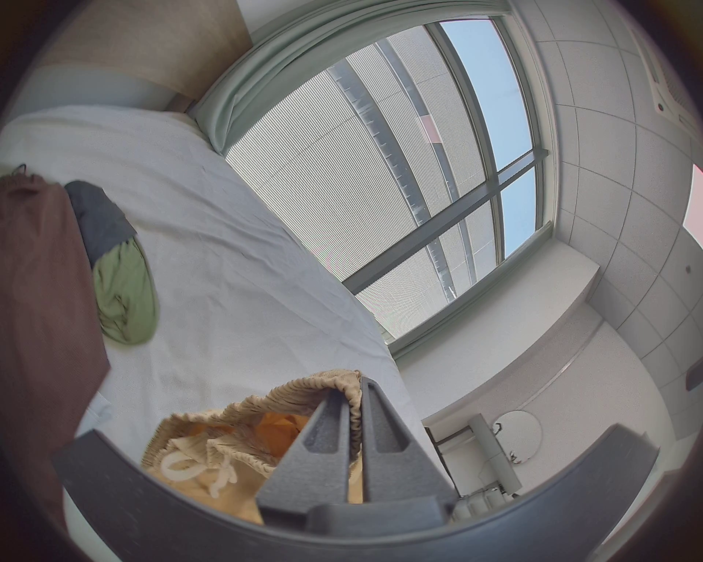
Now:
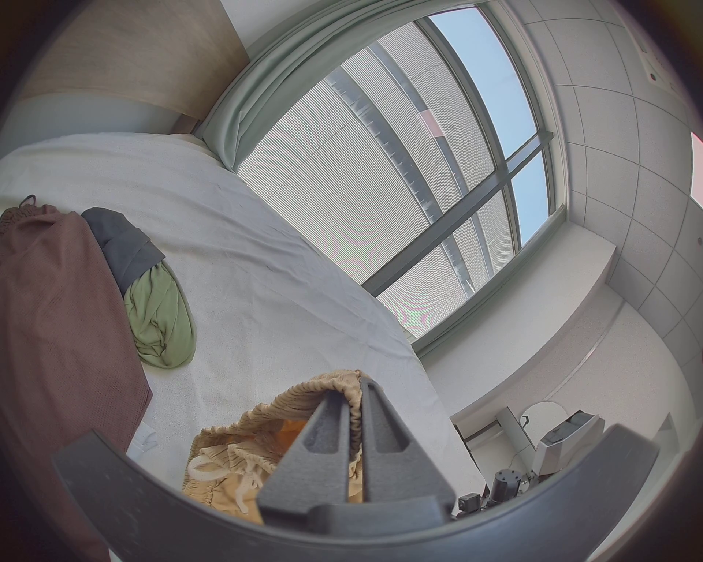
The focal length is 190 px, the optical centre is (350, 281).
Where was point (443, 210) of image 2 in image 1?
[432, 215]
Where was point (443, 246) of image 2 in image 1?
[429, 251]
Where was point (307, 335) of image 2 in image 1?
[275, 325]
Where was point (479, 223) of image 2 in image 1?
[466, 231]
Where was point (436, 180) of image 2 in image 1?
[426, 185]
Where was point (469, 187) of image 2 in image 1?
[460, 195]
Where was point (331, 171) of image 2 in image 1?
[321, 164]
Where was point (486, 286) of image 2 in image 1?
[466, 294]
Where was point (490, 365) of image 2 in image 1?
[464, 371]
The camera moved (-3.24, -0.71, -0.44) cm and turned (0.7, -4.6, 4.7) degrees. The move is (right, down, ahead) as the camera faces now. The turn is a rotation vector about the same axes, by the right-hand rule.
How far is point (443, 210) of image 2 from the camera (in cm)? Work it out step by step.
Match in image 1: (432, 215)
Lens distortion: too large to triangulate
Depth: about 143.7 cm
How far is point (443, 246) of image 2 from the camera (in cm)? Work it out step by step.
Match in image 1: (429, 251)
Lens distortion: small
With the camera's turn undone = (429, 251) rotated by (-0.7, 4.6, -4.7) degrees = (445, 245)
Parallax in x = 445 - 443 = 2 px, too small to triangulate
Depth: about 149.1 cm
